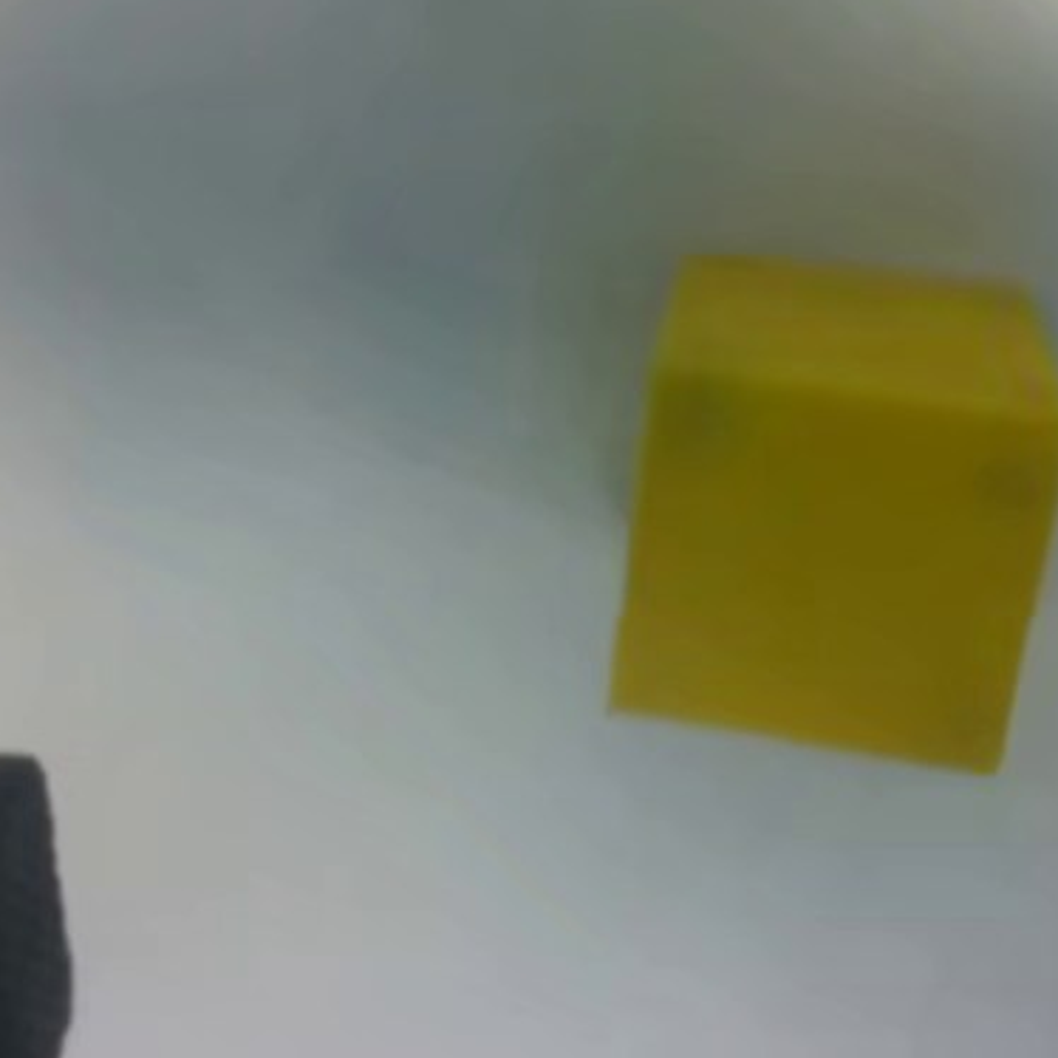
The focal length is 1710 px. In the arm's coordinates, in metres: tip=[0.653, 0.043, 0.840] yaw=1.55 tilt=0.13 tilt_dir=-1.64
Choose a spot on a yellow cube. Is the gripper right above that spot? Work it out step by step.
Yellow cube: pixel (858, 431)
Going straight down, the gripper lands at: (724, 508)
Gap right in the image ≈ 0.013 m
Gap up in the image ≈ 0.009 m
Image right, in the arm's axes = (cos(yaw), sin(yaw)) = (cos(1.55), sin(1.55)) = (0.021, 1.000)
Image up, in the arm's axes = (-sin(yaw), cos(yaw)) = (-1.000, 0.021)
Move = gap right * image right + gap up * image up = 0.013 * (0.021, 1.000) + 0.009 * (-1.000, 0.021) = (-0.009, 0.013) m
Goal = tip + move = (0.653, 0.043) + (-0.009, 0.013) = (0.644, 0.056) m
Distance to move = sqrt((-0.009)^2 + 0.013^2) = 0.016 m
Lined up (within 0.02 m)? 0.016 < 0.02, so yes
